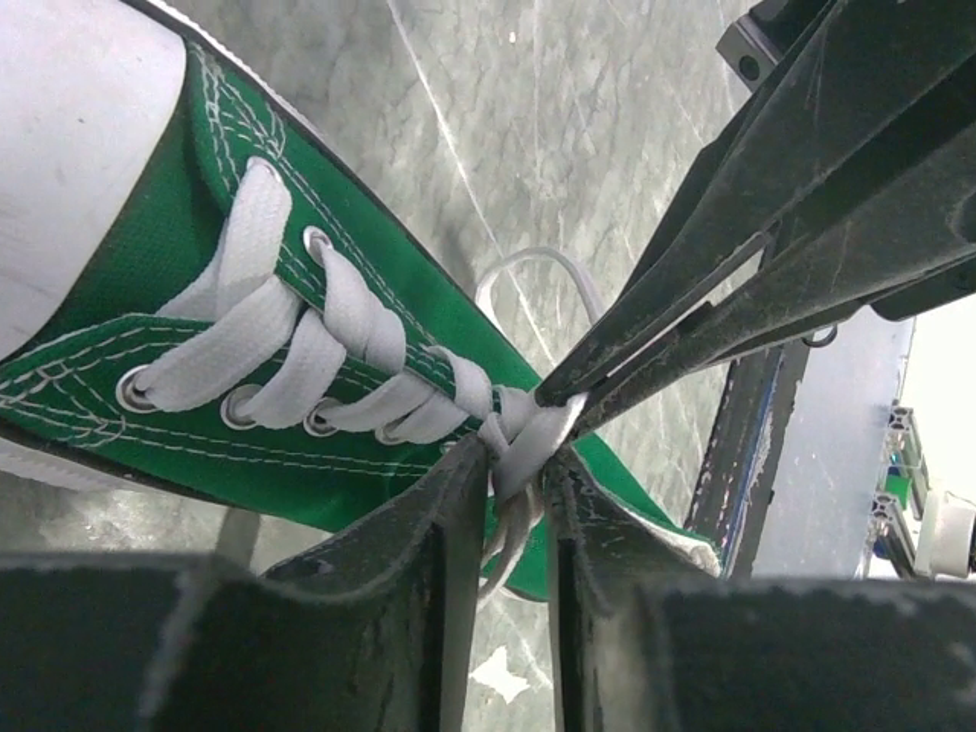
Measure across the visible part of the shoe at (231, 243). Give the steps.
Real size ≈ 9.0 cm
Edge pixels: (231, 55), (231, 504)
Size in the image = 504 − 55 = 449 px
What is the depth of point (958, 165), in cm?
9.0
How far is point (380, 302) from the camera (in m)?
0.14
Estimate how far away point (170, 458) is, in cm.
12.1
